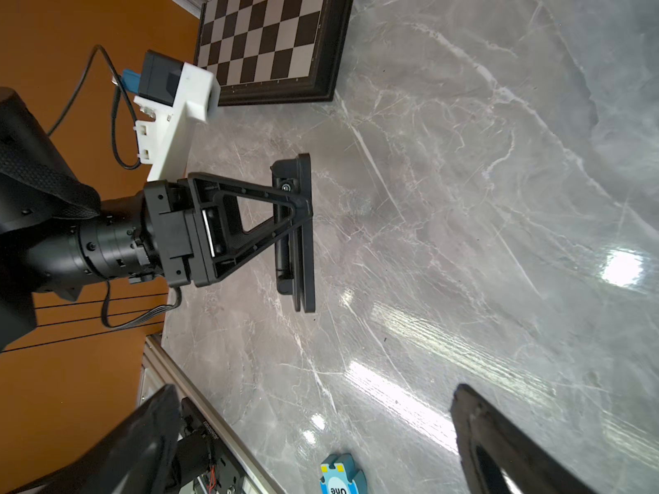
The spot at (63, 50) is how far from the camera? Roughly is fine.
It's roughly 17 inches from the lens.
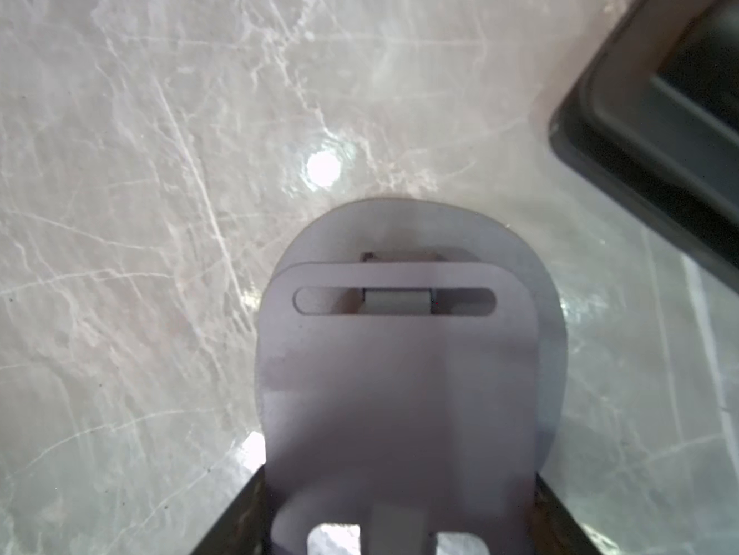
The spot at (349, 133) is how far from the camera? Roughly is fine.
It's roughly 4 inches from the lens.
